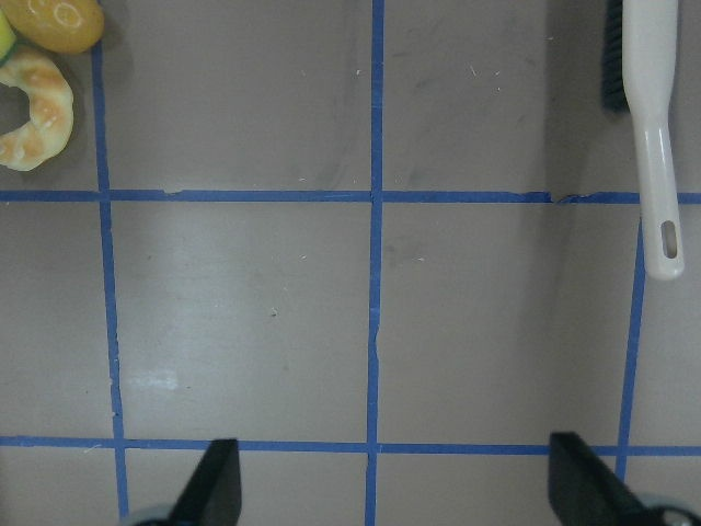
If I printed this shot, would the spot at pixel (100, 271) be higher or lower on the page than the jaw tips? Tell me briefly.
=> In the shot, the spot at pixel (100, 271) appears higher than the jaw tips.
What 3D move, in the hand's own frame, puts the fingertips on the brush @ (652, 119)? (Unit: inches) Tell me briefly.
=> Looks like 8.3 inches right, 5.6 inches up and 9.5 inches forward.
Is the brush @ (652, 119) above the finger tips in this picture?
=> Yes.
